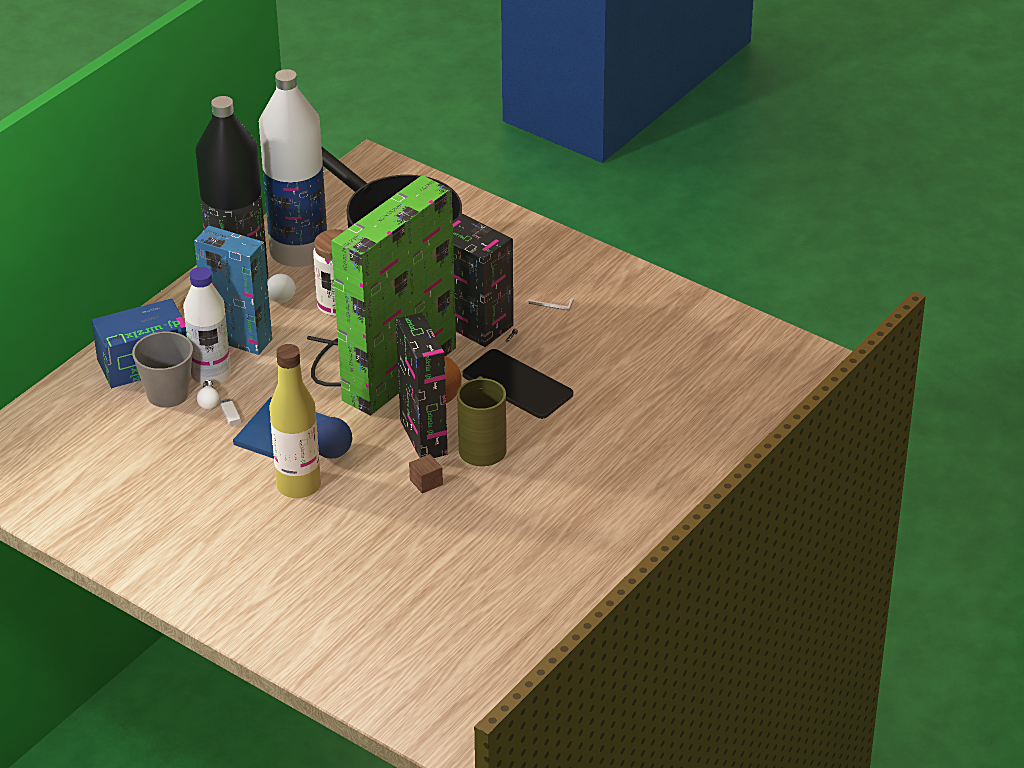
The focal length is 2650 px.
Compute the depth of the bulb @ [207, 395] in camera coordinates.
A) 6.2 meters
B) 1.3 meters
C) 3.7 meters
D) 2.2 meters
Answer: C
How far into the scene is the cup @ [164, 367], counting from the camera?
A) 3.7 meters
B) 6.9 meters
Answer: A
How far does the block @ [426, 473] lie from the point of view of this shot?
A) 0.9 meters
B) 1.8 meters
C) 3.5 meters
D) 0.5 meters
Answer: C
Who's closer to the camera, the point at [337, 149] or the point at [826, 623]?
A) the point at [826, 623]
B) the point at [337, 149]
Answer: A
Okay, the point at [490, 186] versus the point at [192, 327]: which one's closer to the camera?
A) the point at [192, 327]
B) the point at [490, 186]
Answer: A
